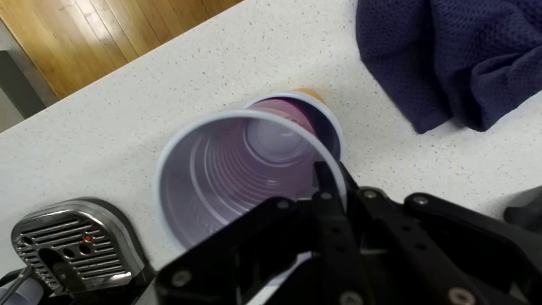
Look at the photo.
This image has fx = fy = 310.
<question>Range to the point at (40, 152)?</question>
<answer>43.7 cm</answer>
<question>How far is the point at (42, 162) from where the picture was taken?</question>
<answer>44.4 cm</answer>
<question>how far away is the point at (496, 23) from the camera in this shot</question>
<answer>26.5 cm</answer>
